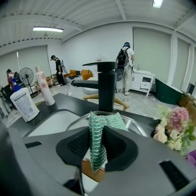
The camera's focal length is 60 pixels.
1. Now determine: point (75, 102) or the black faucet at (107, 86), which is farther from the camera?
point (75, 102)
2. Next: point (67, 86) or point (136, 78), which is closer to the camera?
point (136, 78)
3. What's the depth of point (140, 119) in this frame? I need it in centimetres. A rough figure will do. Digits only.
18
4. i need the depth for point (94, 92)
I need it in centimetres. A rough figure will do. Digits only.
189
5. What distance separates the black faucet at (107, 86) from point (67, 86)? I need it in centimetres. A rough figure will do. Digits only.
321
